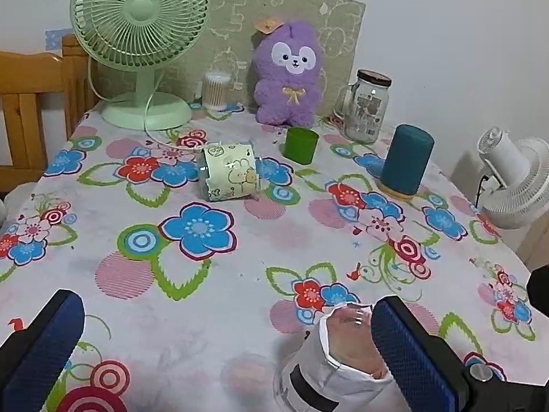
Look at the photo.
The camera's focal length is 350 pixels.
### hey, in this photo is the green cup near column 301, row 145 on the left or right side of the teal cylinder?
left

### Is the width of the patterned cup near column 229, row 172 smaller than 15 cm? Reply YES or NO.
YES

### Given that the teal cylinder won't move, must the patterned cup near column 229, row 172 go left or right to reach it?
right

